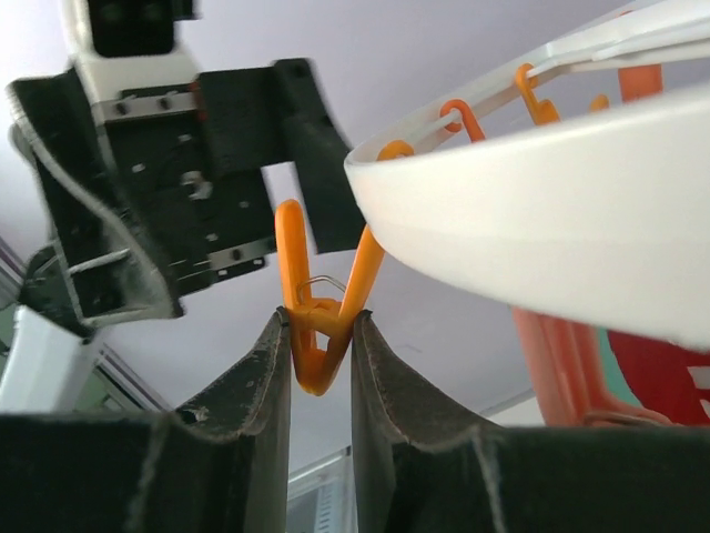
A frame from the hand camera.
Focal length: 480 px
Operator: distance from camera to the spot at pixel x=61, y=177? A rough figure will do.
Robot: Approx. 17 cm.
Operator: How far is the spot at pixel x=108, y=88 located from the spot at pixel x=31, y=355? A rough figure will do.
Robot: Approx. 23 cm.
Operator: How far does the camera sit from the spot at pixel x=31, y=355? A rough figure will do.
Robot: Approx. 34 cm.
